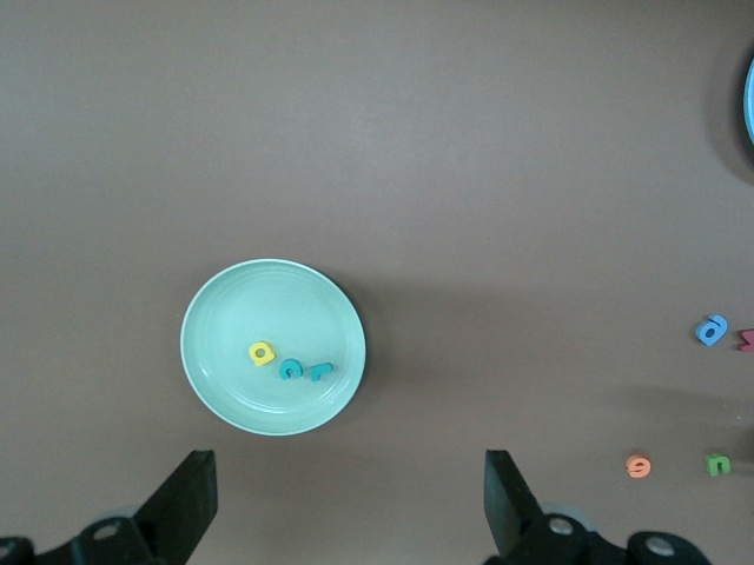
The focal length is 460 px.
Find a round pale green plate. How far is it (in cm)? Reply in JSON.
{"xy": [278, 303], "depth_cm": 50.1}
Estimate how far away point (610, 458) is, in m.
0.538
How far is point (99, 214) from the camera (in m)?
0.487
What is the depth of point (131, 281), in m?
0.501
